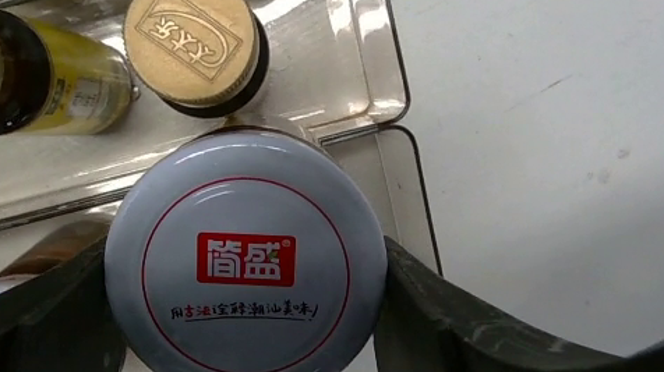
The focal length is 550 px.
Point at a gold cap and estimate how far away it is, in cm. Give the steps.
Position in the image: (191, 36)
Edges: (124, 38), (257, 38)
Size in the image = 257 - 124 = 133 px
Real size: about 2.8 cm
Distance = focal length * real size / size in the image = 550 * 2.8 / 133 = 11.6 cm
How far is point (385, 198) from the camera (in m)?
0.277
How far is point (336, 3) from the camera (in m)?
0.261
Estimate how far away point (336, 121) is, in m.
0.268
